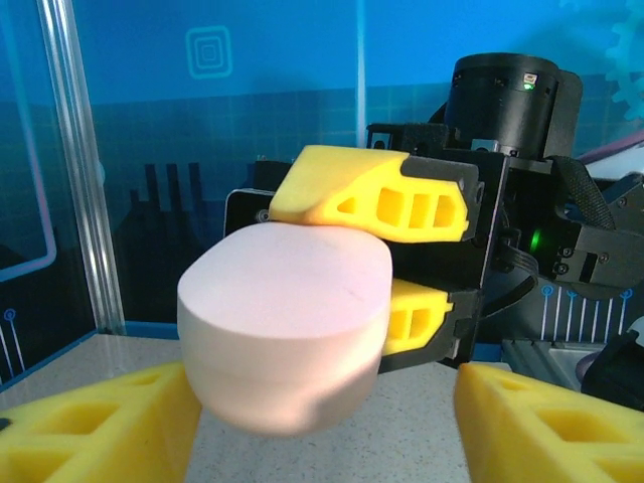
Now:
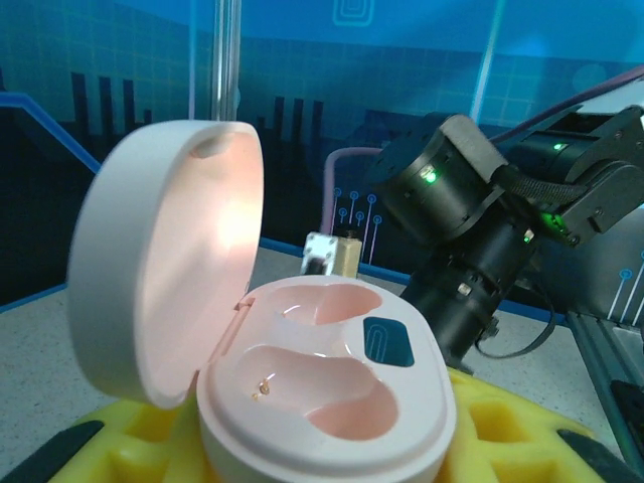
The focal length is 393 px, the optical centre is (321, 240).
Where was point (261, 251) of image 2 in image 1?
[157, 344]
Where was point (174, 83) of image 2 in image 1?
[8, 170]
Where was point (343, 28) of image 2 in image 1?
[203, 81]
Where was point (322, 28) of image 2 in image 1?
[180, 84]
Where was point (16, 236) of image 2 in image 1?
out of view
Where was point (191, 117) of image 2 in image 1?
[43, 205]
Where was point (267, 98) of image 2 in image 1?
[135, 167]
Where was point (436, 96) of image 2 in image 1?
[317, 138]
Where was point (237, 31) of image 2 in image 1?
[86, 99]
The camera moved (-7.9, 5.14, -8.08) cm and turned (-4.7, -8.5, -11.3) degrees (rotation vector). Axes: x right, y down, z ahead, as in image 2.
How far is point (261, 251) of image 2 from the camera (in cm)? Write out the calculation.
Match in image 1: (157, 344)
Lens distortion: small
With the camera's turn undone = (157, 344) rotated by (4.7, 8.5, 11.3) degrees = (211, 280)
Parallax in x = 211 − 261 = -50 px
Pixels from centre = 211 − 321 = -110 px
Depth = (focal length × move right − pixels from centre × move ahead) / parallax = (393 × (-7.9) − (-110) × (-8.08)) / (-50) = (-3104.7 − 888.8) / (-50) = -3993.5 / (-50) = 79.9 cm
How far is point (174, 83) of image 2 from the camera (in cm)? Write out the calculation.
Match in image 1: (8, 170)
Lens distortion: small
With the camera's turn undone = (8, 170) rotated by (4.7, 8.5, 11.3) degrees = (108, 94)
Parallax in x = 108 − 174 = -66 px
Pixels from centre = 108 − 321 = -213 px
Depth = (focal length × move right − pixels from centre × move ahead) / parallax = (393 × (-7.9) − (-213) × (-8.08)) / (-66) = (-3104.7 − 1721.04) / (-66) = -4825.74 / (-66) = 73.1 cm
